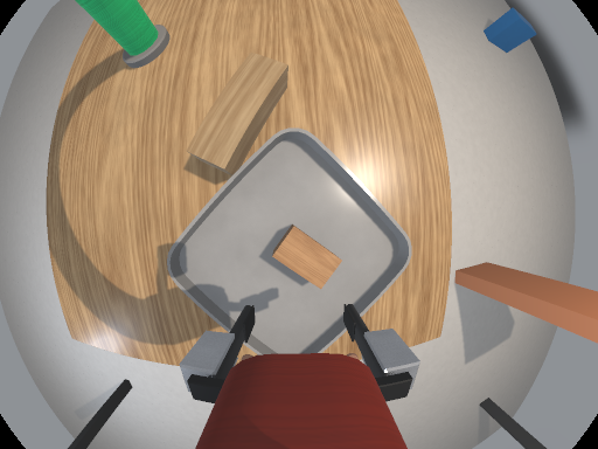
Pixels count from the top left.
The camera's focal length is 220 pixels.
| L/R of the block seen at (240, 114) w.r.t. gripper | left |
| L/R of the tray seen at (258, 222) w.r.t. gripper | left |
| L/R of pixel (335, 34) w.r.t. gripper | right |
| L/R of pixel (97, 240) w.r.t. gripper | left |
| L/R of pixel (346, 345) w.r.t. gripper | right |
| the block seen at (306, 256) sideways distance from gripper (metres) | right 0.008 |
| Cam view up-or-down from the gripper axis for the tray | up |
